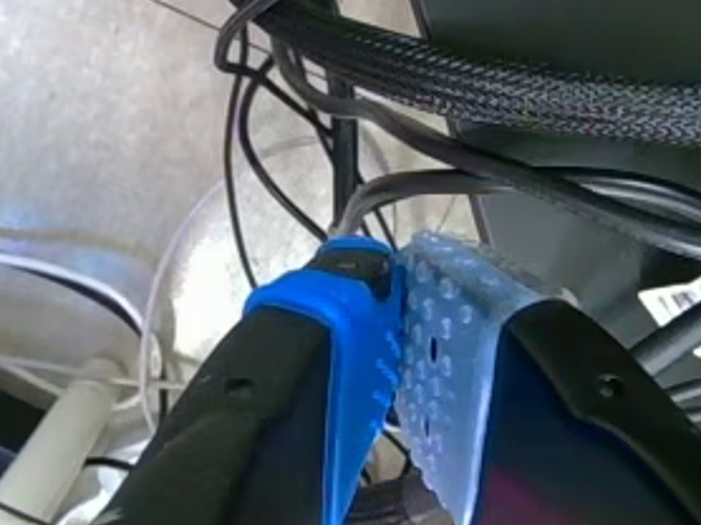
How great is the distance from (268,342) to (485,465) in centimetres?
2.7

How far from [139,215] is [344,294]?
2.339 ft

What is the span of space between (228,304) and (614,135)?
0.610 meters

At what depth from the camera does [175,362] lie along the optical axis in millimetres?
828

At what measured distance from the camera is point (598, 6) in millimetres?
244

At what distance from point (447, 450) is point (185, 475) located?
0.045 metres

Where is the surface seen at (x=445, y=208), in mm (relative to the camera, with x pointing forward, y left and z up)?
(746, -70, 41)

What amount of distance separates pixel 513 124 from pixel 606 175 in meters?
0.028

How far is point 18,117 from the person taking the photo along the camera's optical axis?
0.777 meters

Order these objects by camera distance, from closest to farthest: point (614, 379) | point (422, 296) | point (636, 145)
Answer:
point (614, 379), point (422, 296), point (636, 145)

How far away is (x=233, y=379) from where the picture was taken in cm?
9.2

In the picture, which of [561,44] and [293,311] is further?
[561,44]

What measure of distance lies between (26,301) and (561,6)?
66.9 cm

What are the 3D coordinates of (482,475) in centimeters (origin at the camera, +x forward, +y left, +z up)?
(10.7, -1.4, -2.3)

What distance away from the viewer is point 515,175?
237 mm

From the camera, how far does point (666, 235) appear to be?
228 millimetres

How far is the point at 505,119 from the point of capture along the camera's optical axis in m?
0.232

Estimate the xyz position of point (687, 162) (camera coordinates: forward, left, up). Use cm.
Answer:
(24.5, -8.2, 2.5)

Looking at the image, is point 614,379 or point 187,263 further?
point 187,263

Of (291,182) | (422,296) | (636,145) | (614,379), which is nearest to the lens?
(614,379)

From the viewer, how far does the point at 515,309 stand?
0.102 m

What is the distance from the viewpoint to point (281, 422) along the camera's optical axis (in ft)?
0.288
